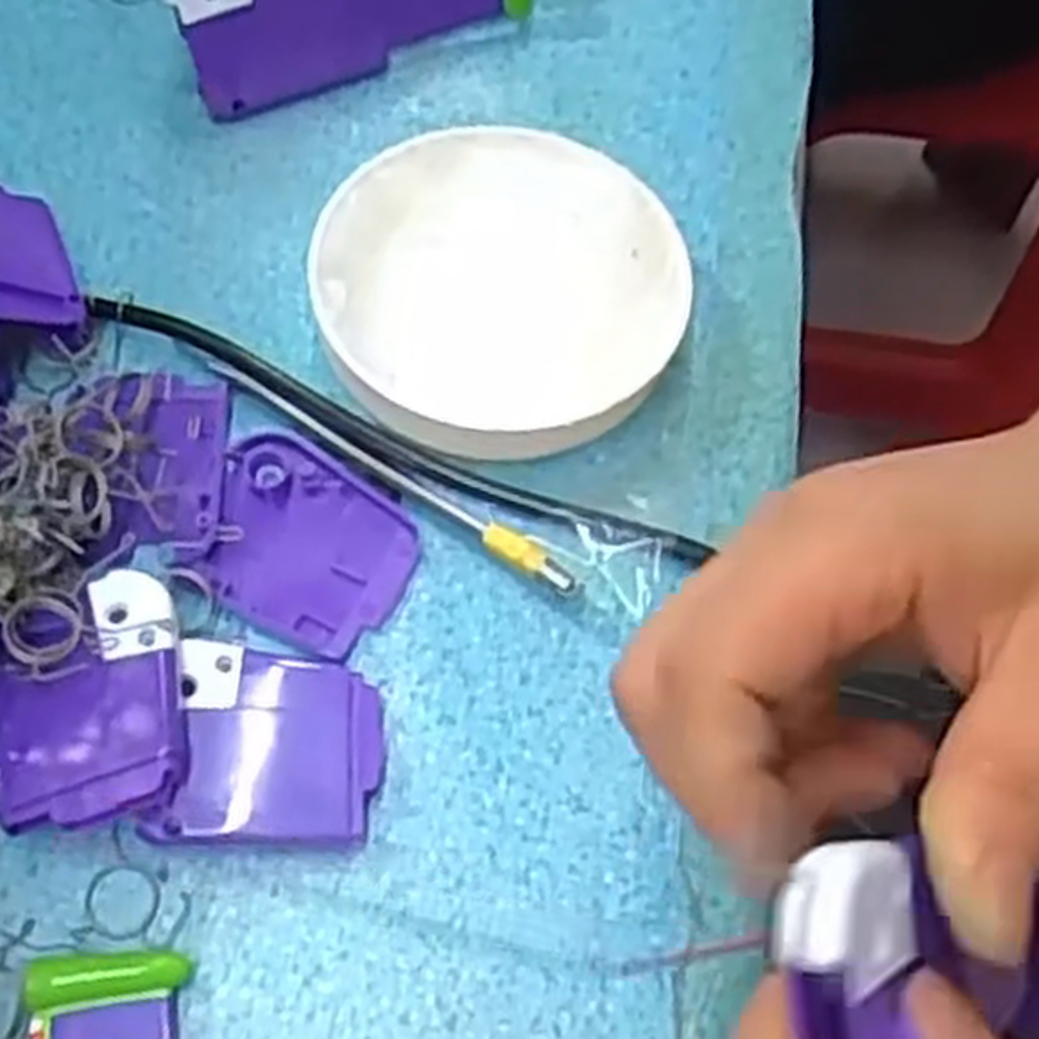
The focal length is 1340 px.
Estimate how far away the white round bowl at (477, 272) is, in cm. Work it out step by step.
Edge pixels: (308, 291), (694, 291)
True span ≈ 11.4 cm
Span in pixels = 694 - 308 = 386 px
Distance = focal length × true span / span in pixels = 1340 × 11.4 / 386 = 39.6 cm
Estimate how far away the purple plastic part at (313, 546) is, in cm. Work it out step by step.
Edge pixels: (224, 457), (412, 577)
True span ≈ 6.1 cm
Span in pixels = √((412 - 224)² + (577 - 457)²) = 223 px
Distance = focal length × true span / span in pixels = 1340 × 6.1 / 223 = 36.7 cm
